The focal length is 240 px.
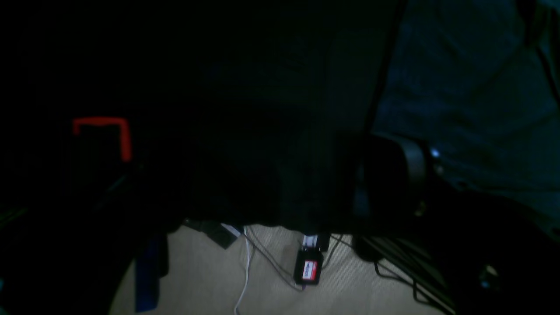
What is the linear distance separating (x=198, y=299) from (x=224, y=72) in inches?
39.05

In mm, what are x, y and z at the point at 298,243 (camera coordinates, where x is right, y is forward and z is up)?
(56, 959, -335)

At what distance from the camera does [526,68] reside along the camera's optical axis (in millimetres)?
223

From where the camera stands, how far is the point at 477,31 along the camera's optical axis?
0.671ft

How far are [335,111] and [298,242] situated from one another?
0.86 metres

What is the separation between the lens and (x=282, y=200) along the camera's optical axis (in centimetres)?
18.2

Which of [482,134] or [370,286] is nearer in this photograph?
[482,134]

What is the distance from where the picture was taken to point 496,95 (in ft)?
0.71

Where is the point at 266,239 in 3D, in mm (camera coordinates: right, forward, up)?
(-71, 931, -310)

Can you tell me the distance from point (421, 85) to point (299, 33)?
0.362 ft

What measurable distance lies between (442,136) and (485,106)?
0.05 metres

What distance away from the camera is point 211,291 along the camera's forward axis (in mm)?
912

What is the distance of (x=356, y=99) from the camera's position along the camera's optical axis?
7.37 inches

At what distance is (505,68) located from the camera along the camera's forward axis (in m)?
0.22

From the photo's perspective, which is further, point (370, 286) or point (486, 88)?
point (370, 286)

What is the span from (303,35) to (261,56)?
0.116 ft

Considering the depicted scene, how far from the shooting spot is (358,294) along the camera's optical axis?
104.5cm

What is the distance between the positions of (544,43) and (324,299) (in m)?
1.06

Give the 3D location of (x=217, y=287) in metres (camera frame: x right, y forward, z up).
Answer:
(-0.260, 0.916, -0.492)

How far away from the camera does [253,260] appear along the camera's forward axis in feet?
3.06
